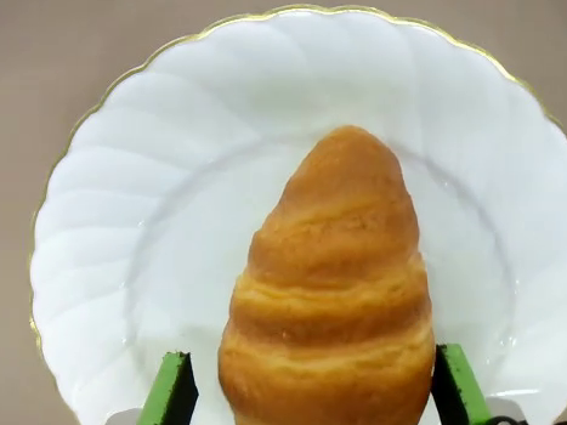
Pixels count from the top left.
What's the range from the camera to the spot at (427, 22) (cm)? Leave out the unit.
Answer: 13.0
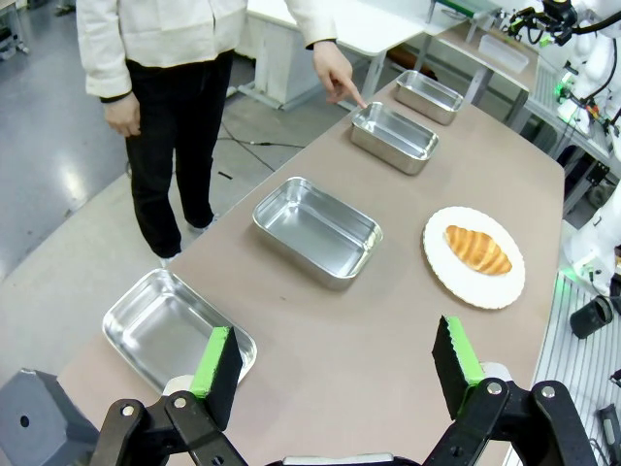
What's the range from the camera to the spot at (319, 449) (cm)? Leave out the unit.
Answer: 39.5
